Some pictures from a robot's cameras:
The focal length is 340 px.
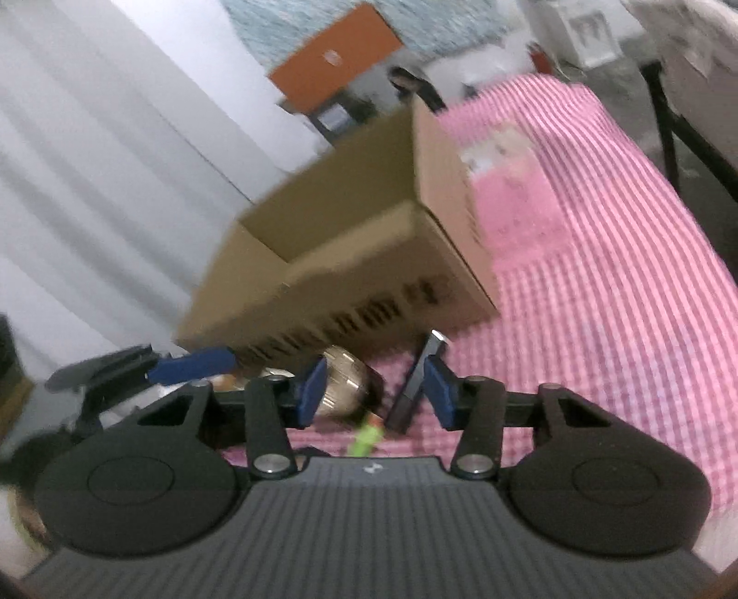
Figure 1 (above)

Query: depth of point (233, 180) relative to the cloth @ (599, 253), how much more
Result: 54.8 inches.
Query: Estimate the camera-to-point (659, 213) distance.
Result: About 7.5 inches from the camera.
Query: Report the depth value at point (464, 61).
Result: Maybe 59.5 inches.
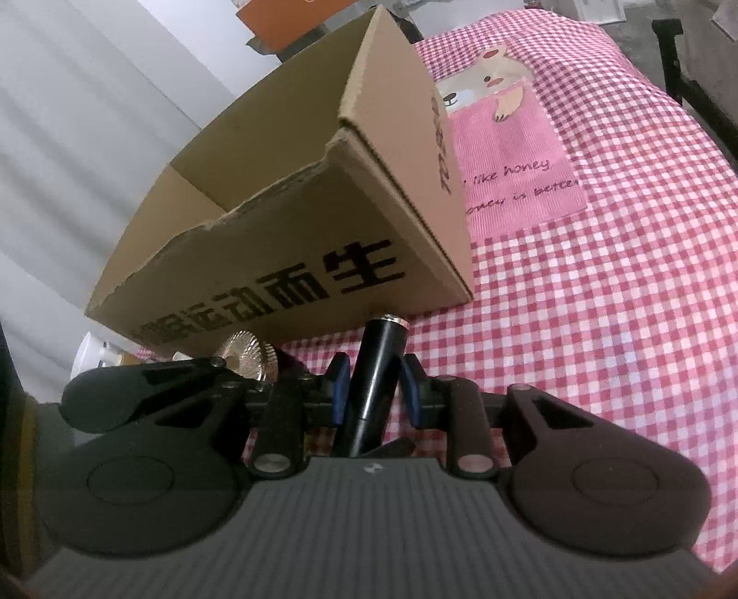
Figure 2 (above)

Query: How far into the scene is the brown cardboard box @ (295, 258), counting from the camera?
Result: Roughly 5.1 inches.
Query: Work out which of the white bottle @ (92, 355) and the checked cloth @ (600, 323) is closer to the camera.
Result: The checked cloth is in front.
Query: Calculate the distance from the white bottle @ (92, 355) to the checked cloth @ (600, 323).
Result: They're about 12.5 inches apart.
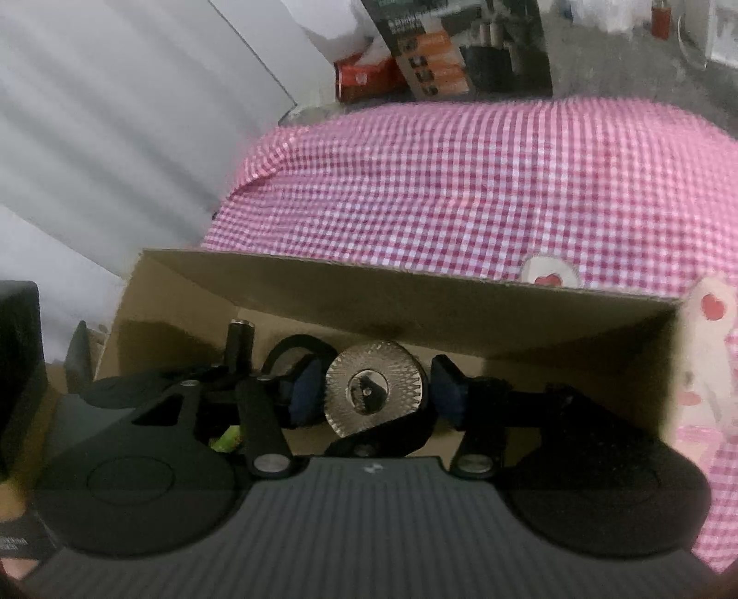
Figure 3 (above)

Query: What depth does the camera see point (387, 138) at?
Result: About 12.1 inches.
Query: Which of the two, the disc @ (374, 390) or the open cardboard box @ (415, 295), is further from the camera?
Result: Probably the disc.
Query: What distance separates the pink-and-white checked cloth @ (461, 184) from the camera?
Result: It's roughly 10.5 inches from the lens.
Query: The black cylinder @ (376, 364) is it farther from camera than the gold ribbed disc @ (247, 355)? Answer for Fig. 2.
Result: No.
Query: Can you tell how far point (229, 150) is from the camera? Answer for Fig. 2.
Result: Point (229, 150) sits about 12.8 inches away.
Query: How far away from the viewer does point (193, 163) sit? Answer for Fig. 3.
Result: Depth: 41.5 inches.
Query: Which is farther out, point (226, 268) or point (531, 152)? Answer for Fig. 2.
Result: Point (531, 152), I'd say.
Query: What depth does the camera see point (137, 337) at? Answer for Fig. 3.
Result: Looks like 8.6 inches.
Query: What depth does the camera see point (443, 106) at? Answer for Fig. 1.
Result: The depth is 44.6 inches.
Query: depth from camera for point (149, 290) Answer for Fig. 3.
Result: Estimated at 8.9 inches.
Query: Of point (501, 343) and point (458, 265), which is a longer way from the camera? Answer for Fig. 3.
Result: Farther: point (458, 265)
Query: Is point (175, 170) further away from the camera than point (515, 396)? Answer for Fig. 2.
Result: Yes.
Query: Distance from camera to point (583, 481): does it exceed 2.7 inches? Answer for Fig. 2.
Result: No.
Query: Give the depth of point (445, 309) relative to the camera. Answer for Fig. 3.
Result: 5.5 inches from the camera.
